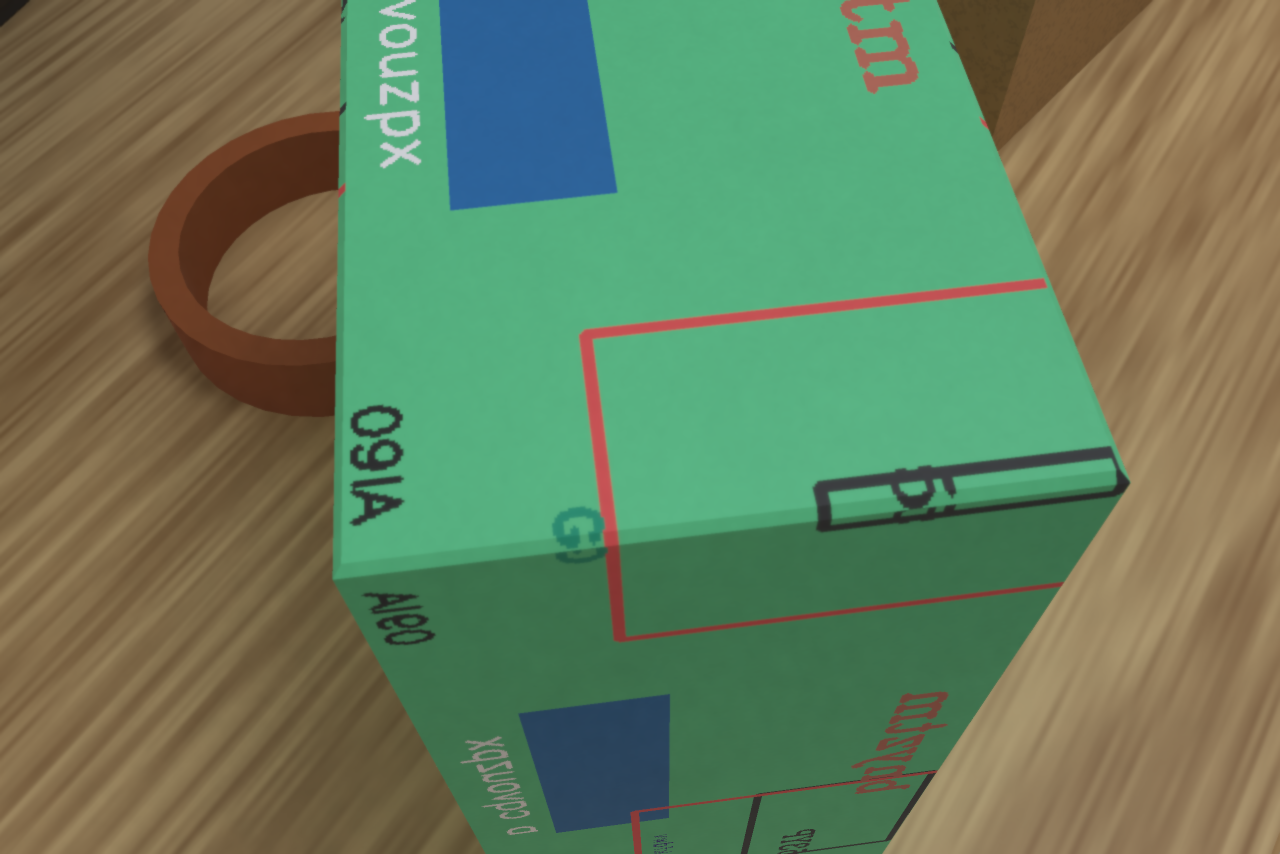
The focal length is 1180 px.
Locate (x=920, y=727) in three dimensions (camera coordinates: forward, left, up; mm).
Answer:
(136, -32, -35)

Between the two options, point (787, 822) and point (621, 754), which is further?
point (787, 822)

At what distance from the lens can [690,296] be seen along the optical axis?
99 millimetres

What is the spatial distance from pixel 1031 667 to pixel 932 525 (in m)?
0.205

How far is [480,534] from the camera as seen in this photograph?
0.087m

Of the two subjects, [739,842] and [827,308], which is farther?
[739,842]

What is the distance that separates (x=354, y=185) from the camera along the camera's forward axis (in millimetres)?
106

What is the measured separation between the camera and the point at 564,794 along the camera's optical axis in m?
0.140

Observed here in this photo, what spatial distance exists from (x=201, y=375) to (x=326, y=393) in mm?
43

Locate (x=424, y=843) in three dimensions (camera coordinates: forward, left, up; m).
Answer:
(0.259, 0.047, -0.091)

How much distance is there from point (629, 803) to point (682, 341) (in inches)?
2.93

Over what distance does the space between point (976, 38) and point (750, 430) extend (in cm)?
28.1

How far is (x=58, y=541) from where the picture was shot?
0.987ft

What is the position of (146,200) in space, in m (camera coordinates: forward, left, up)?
(0.364, 0.152, 0.070)

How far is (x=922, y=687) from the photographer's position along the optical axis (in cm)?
12.4

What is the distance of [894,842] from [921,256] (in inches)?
7.54

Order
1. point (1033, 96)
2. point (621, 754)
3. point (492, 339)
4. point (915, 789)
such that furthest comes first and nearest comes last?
point (1033, 96) → point (915, 789) → point (621, 754) → point (492, 339)

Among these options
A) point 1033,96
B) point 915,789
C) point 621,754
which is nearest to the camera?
point 621,754

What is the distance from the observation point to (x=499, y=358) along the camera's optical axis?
0.096 meters

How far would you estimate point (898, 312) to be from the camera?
0.097 metres

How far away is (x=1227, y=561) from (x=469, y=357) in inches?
10.06

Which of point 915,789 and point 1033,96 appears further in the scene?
point 1033,96

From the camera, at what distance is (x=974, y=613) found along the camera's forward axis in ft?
0.354
